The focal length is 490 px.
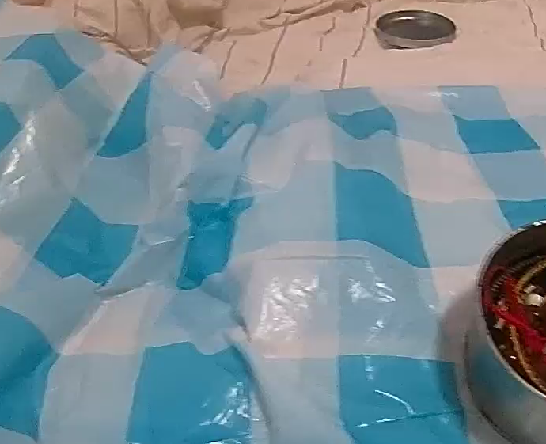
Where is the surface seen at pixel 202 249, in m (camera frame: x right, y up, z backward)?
(-0.041, -0.015, -0.279)

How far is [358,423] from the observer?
0.595 feet

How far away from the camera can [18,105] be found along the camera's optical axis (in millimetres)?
277

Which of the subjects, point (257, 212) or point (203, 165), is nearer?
point (257, 212)

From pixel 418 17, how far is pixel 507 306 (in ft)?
1.708

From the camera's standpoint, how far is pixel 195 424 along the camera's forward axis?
0.652 feet

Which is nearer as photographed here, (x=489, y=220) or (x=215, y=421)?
(x=215, y=421)

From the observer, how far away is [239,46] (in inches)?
23.42

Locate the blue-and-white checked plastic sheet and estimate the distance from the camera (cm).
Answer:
(38,305), 24.1 cm

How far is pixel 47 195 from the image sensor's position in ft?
0.920

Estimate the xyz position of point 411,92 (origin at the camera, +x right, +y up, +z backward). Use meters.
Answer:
(0.117, 0.116, -0.406)

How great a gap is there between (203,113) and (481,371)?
0.784 feet

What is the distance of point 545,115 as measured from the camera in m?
0.362

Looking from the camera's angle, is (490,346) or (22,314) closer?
(490,346)

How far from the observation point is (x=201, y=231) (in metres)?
0.286

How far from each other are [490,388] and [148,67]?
0.313m

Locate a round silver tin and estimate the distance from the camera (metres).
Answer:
[521,392], 0.152 metres

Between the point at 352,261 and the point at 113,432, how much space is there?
0.137 metres

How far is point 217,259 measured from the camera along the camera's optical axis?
26.8 cm
